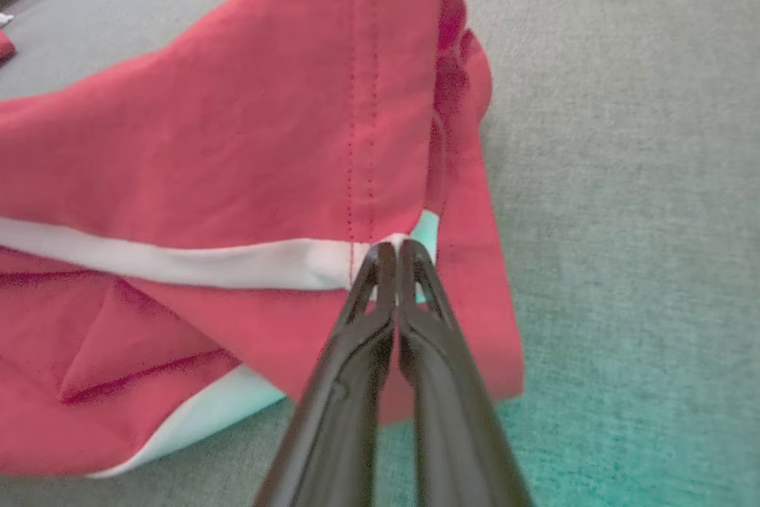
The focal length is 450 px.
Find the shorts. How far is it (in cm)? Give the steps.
Position in the image: (216, 116)
Edges: (119, 64), (174, 449)
Apparent size = √((174 - 119)² + (449 - 64)²) = 389 px
True size ≈ 10.8 cm
Depth = focal length · true size / apparent size = 450 · 10.8 / 389 = 12.5 cm
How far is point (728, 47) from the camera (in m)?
0.173
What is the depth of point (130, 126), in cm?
12.7
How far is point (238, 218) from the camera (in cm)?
12.5
